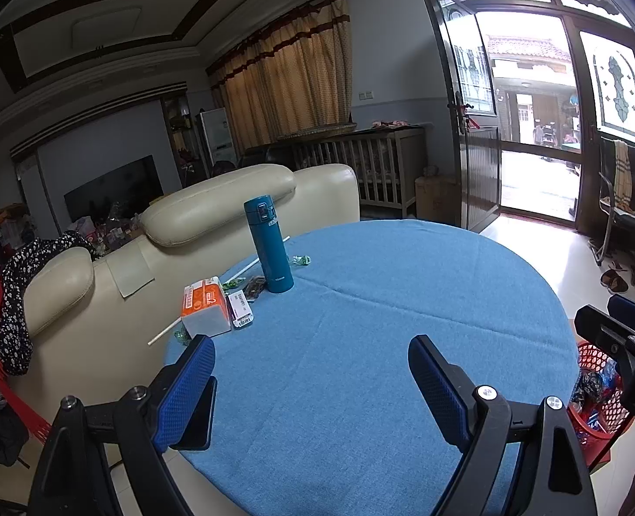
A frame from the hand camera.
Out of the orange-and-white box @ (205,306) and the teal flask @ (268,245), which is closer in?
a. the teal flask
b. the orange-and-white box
b
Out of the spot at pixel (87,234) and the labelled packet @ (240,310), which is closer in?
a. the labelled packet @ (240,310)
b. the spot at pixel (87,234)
a
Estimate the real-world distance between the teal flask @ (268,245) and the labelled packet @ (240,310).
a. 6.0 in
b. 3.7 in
a
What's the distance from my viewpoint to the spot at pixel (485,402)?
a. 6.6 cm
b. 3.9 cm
a
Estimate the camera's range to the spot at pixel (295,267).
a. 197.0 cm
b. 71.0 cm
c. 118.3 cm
b
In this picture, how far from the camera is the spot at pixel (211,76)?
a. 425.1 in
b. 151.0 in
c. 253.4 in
b
